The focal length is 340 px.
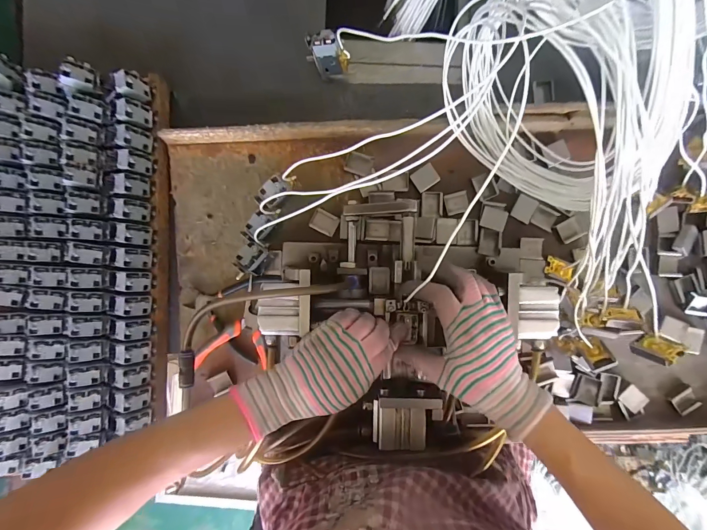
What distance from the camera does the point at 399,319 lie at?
355 mm

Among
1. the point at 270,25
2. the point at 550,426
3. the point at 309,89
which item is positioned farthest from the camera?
the point at 309,89

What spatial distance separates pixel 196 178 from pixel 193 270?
11.9 centimetres

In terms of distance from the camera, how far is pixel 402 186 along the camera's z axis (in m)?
0.430

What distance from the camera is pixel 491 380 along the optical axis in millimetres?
301

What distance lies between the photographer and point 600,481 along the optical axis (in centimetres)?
27.3

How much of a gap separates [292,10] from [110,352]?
486 mm

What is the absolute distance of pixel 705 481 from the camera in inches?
40.56

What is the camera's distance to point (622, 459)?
92.3cm

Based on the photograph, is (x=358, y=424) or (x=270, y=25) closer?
(x=358, y=424)

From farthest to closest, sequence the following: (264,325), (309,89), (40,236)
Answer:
(309,89)
(40,236)
(264,325)

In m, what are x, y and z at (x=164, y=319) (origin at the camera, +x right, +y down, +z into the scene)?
(-0.243, 0.070, 0.439)

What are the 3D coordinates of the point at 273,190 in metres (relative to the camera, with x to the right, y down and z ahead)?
(-0.087, -0.082, 0.378)

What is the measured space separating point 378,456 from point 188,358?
23.3 centimetres

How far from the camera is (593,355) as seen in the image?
0.369 meters

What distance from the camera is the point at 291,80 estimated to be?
484 mm

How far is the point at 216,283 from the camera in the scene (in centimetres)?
44.6

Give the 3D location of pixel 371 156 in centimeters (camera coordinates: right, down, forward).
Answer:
(2.4, -13.8, 43.6)

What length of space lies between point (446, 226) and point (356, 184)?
171 millimetres

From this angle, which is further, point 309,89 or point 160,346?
point 309,89

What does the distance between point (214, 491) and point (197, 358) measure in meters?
1.138

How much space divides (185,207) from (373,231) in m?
0.246
